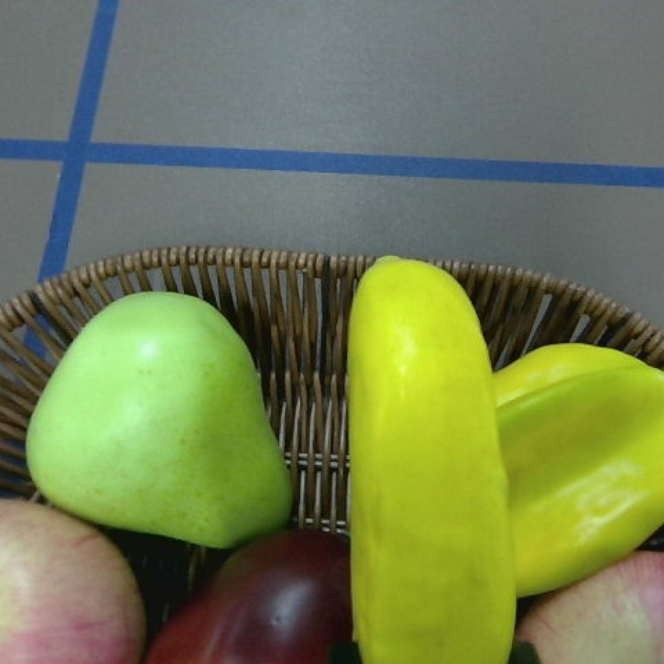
Query: I'd like to know the width of the green pear at pixel (x=154, y=415).
1) 7 centimeters
2) 15 centimeters
Result: 1
Query: Order the wicker basket at pixel (x=264, y=278) and the star fruit at pixel (x=596, y=455) by distance to the camera: which is closest?
1) the wicker basket
2) the star fruit
Result: 2
Query: Say the depth of the green pear at pixel (x=154, y=415).
1) 18 centimeters
2) 11 centimeters
Result: 1
Query: What's the 3D distance the wicker basket at pixel (x=264, y=278) to the star fruit at pixel (x=596, y=455)?
1) 25 centimeters
2) 7 centimeters
3) 13 centimeters
4) 49 centimeters
Result: 3
